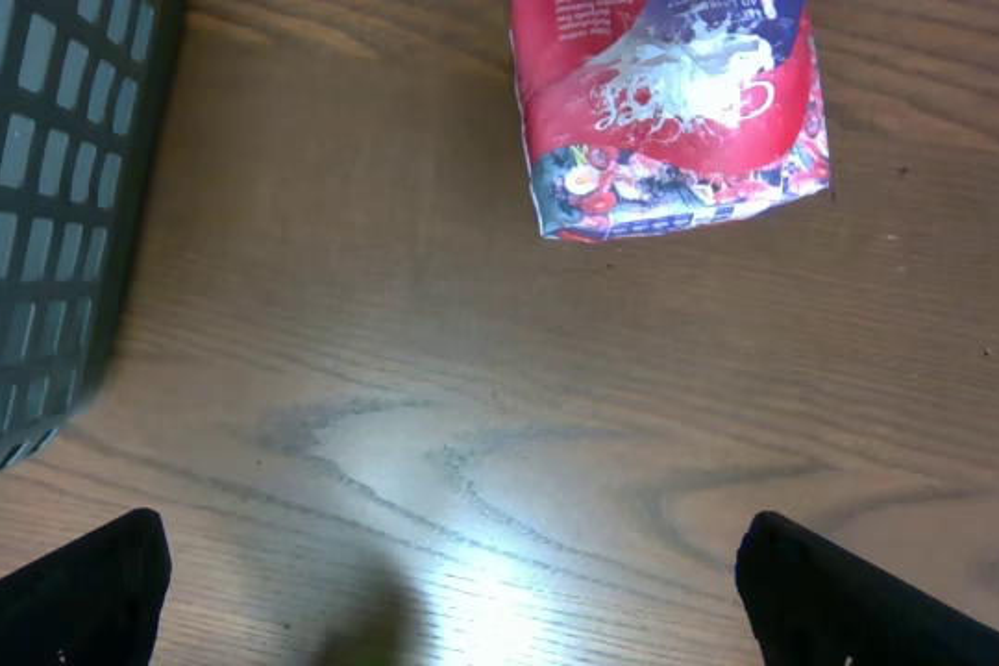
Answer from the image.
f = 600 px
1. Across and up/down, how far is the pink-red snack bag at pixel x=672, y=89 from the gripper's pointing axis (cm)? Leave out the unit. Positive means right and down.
(9.9, -5.3)
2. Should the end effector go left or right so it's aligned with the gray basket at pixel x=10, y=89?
left
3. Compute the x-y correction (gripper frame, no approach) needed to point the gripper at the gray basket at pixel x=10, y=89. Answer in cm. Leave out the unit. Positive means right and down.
(-15.5, -5.7)
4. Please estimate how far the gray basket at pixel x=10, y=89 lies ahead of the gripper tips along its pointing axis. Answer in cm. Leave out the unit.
15.6
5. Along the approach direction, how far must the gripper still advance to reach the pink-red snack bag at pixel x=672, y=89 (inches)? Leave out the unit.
8.4
